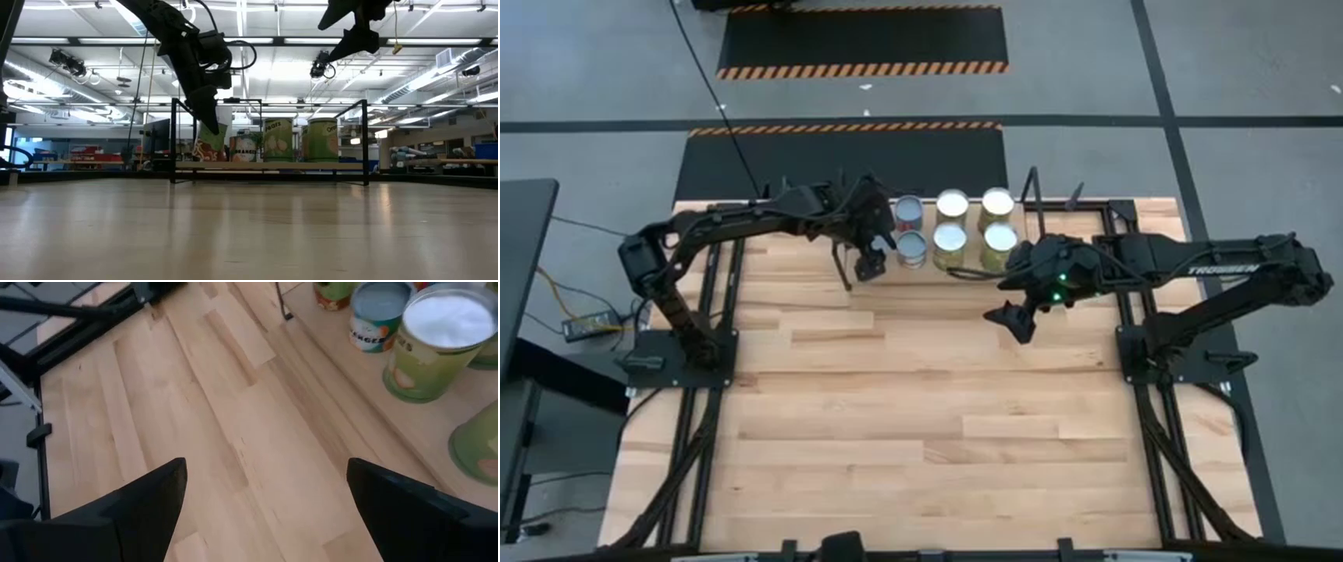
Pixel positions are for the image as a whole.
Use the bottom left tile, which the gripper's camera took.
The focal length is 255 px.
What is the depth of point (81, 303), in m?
0.657
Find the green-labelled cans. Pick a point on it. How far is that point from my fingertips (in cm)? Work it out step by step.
Where the fingertips would meet: at (272, 468), depth ≈ 10.9 cm
Green-labelled cans: at (435, 347), depth ≈ 20.1 cm
Ahead = object depth - fingertip depth = 20.1 - 10.9 = 9.2 cm
Right of the fingertips ≈ 14.0 cm
Down from the fingertips ≈ -8.0 cm
Total distance = √(ahead² + right² + down²) = √(9.2² + 14.0² + (-8.0)²) = 18.6 cm
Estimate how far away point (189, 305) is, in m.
0.527
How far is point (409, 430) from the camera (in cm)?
27.6
